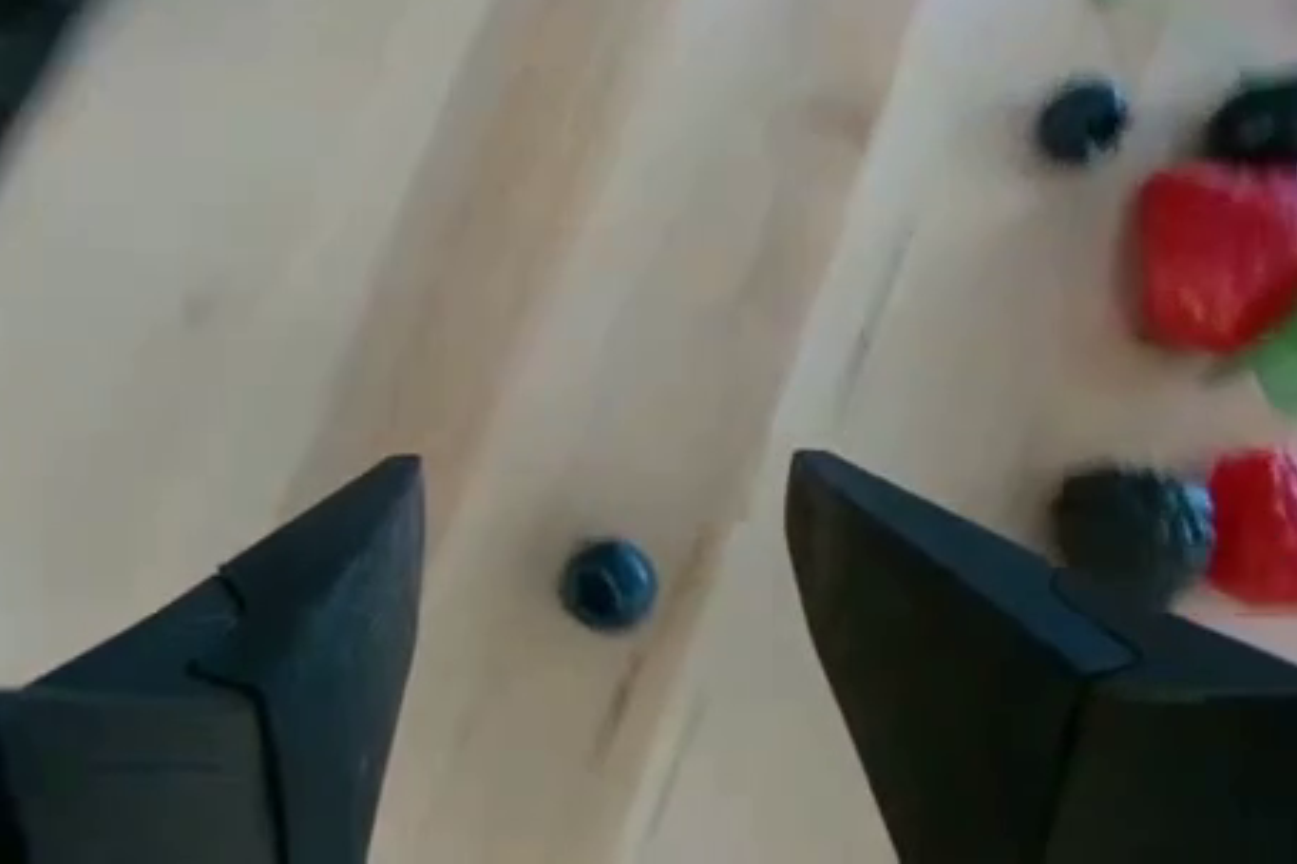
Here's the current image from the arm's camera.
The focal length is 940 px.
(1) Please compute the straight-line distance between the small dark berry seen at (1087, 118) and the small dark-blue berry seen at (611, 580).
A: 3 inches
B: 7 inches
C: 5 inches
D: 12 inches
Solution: C
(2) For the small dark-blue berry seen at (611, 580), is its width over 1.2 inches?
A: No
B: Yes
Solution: A
